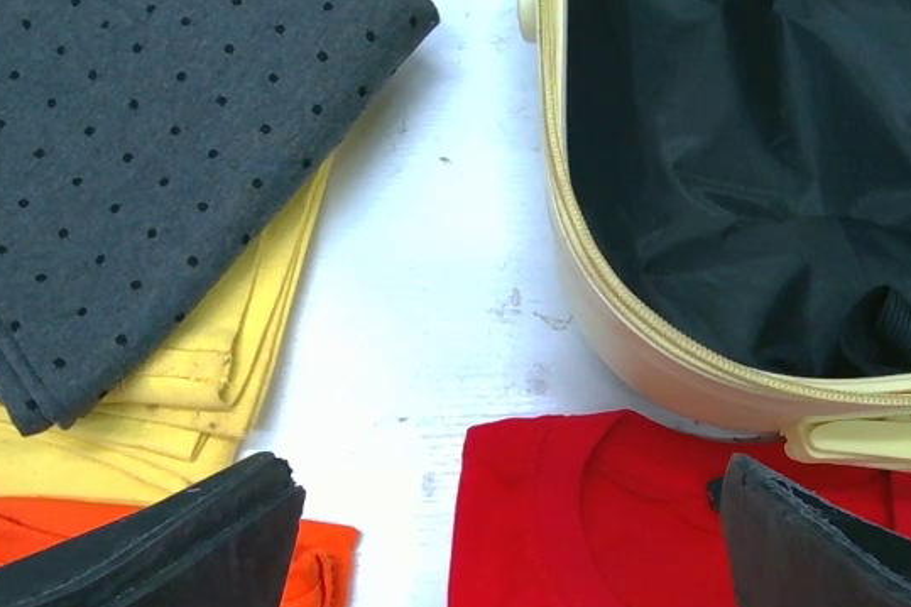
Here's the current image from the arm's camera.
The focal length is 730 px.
Quick one: lateral offset from the jaws to the folded red T-shirt near (609,528)?
right 39 mm

What forward distance along the gripper's axis separates the fingertips from the folded red T-shirt near (609,528)?
65 mm

